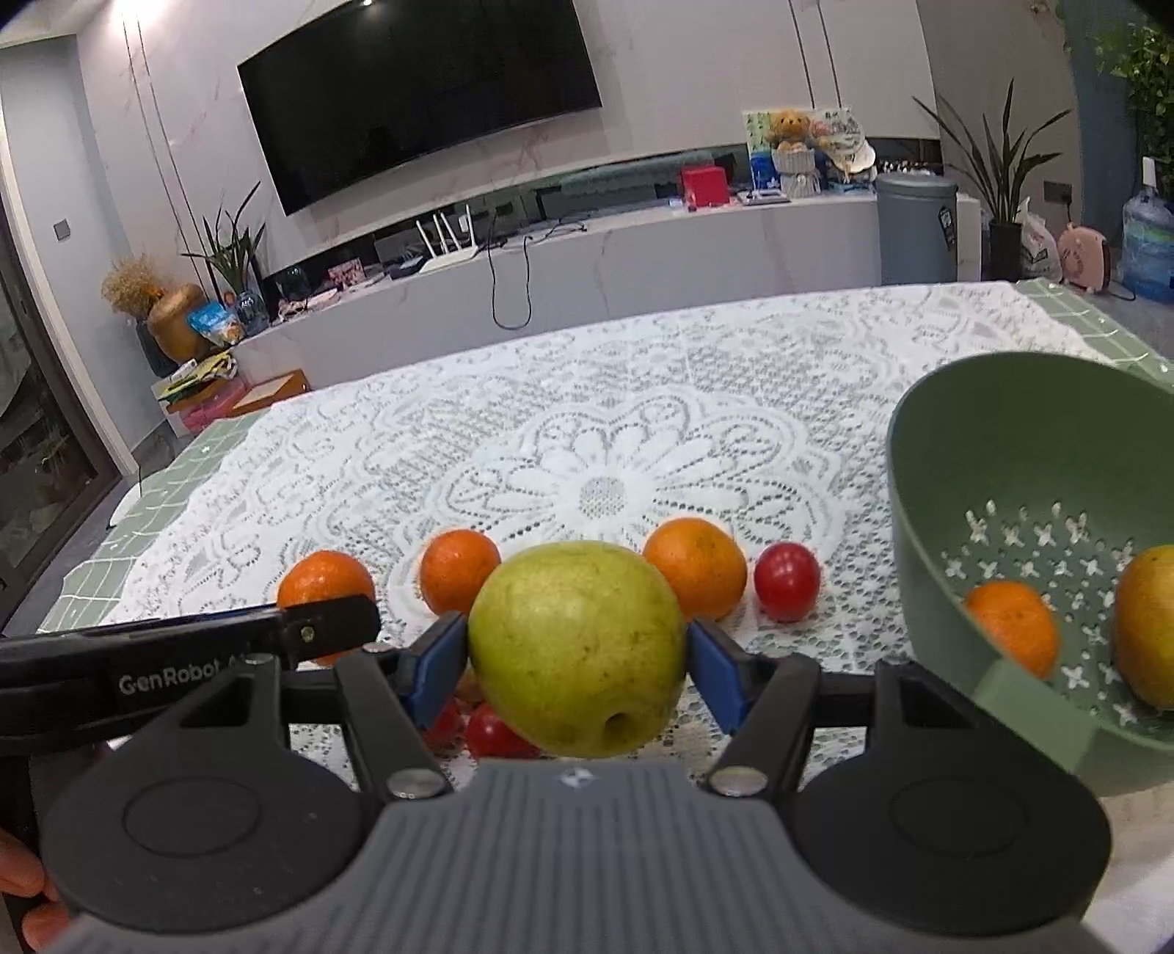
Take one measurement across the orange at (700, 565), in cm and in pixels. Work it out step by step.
Real size ~ 4.5 cm
Endpoints: (670, 520), (731, 610)
Size in the image = sqrt((731 - 670)**2 + (610 - 520)**2) = 109 px
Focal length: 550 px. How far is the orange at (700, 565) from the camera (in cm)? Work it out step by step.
Depth = focal length * real size / size in the image = 550 * 4.5 / 109 = 22.7 cm
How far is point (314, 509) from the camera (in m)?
0.392
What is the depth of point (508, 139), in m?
1.570
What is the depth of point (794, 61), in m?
1.289
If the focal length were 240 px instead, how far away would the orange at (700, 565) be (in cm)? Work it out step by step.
Depth = focal length * real size / size in the image = 240 * 4.5 / 109 = 9.9 cm
